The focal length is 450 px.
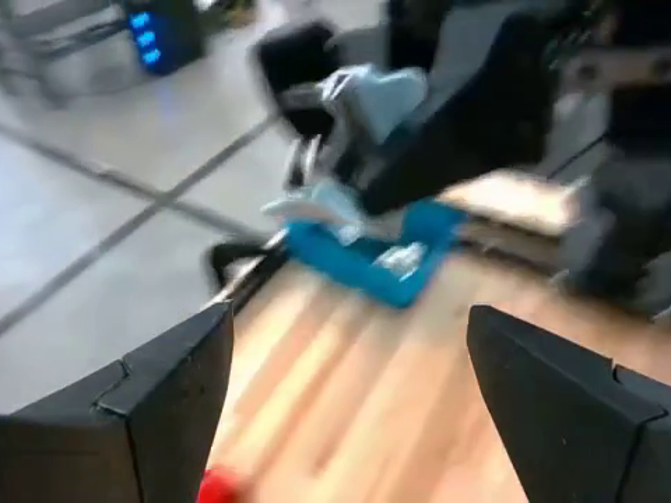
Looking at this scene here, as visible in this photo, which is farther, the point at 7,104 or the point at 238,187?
the point at 7,104

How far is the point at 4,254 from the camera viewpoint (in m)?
1.938

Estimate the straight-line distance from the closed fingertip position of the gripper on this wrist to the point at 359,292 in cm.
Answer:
44.9

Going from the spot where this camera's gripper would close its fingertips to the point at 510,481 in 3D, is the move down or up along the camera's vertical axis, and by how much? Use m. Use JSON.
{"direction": "down", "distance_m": 0.180}

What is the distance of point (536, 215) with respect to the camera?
63.8cm

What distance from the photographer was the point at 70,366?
150.5 cm

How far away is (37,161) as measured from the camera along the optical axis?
247.8 centimetres

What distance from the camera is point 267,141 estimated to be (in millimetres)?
2472

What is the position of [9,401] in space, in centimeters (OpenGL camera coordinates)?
(-107.1, -49.3, -141.8)

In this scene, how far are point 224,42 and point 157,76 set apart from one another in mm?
662

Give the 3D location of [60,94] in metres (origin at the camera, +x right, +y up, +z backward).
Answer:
(-1.928, 1.104, -3.070)

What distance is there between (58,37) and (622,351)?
12.126ft

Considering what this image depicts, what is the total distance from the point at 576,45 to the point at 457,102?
4.6cm

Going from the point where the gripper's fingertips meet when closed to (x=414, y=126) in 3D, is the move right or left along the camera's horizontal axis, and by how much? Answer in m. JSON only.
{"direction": "right", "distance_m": 0.020}

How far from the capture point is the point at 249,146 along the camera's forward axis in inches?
96.53

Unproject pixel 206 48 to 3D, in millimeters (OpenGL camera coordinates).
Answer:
(-965, 1516, -3326)

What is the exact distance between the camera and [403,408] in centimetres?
44.8

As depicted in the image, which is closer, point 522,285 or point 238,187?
point 522,285

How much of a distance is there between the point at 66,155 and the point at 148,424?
2.934 meters

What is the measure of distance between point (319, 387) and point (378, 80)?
377mm

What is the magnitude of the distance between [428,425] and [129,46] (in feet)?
12.206

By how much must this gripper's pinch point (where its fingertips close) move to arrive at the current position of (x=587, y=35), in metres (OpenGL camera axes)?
(0.079, 0.092, -0.044)

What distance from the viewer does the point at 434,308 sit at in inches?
21.12

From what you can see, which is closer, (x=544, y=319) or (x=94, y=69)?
(x=544, y=319)

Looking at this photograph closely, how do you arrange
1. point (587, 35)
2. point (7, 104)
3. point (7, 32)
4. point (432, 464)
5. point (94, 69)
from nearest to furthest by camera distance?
point (587, 35) → point (432, 464) → point (7, 32) → point (7, 104) → point (94, 69)

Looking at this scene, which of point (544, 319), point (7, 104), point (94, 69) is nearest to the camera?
point (544, 319)

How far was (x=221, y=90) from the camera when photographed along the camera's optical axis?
2.952 m
